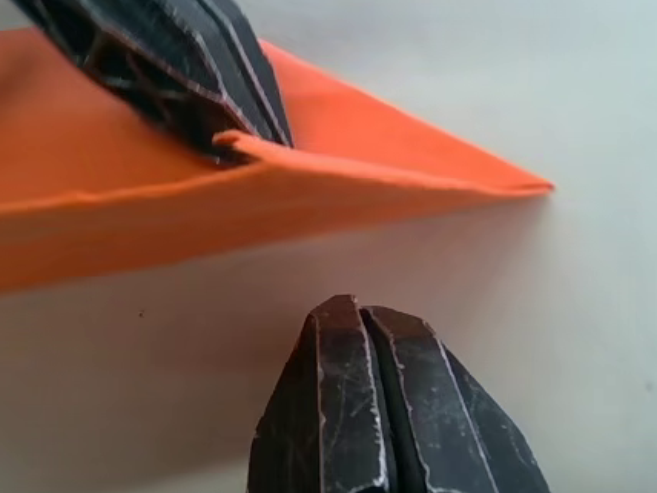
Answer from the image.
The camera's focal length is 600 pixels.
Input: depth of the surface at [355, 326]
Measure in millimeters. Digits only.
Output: 81
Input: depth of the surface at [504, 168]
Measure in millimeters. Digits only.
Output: 125
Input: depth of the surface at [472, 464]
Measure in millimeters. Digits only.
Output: 61
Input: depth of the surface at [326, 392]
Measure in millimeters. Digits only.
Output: 68
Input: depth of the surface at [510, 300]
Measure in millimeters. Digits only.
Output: 113
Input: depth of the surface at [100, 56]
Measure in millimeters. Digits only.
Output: 104
